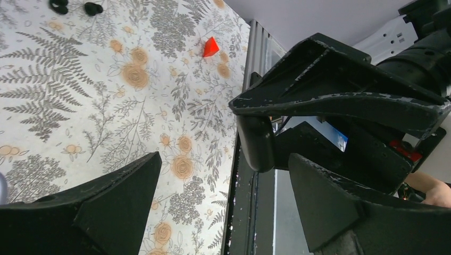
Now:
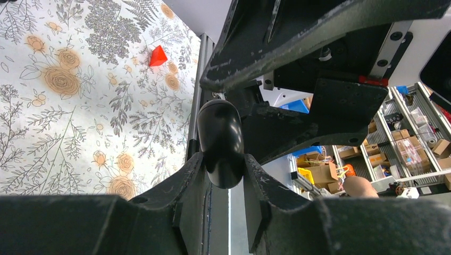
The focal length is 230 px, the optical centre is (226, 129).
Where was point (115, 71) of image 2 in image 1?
[174, 64]
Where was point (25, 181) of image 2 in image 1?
[115, 156]
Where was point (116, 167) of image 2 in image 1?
[178, 147]
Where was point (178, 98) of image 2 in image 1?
[229, 85]
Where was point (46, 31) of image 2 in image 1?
[122, 34]
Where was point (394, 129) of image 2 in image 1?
out of view
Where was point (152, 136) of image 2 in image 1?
[206, 121]
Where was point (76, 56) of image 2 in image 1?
[144, 53]
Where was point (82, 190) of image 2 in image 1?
hidden
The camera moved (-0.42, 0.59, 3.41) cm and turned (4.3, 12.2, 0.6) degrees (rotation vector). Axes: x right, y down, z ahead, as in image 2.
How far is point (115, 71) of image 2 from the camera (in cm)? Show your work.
In image 1: (174, 64)
Lens distortion: small
Without the rotation = (174, 64) rotated by (-4.3, -12.2, -0.6) degrees = (120, 79)
Shift in y = 79 - 71 = 8 px, too small to triangulate
Depth ≈ 38.6 cm
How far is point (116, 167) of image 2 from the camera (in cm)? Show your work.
In image 1: (178, 147)
Lens distortion: small
Without the rotation = (178, 147) rotated by (-4.3, -12.2, -0.6) degrees = (123, 167)
Shift in x = 123 - 116 = 7 px, too small to triangulate
Depth ≈ 32.9 cm
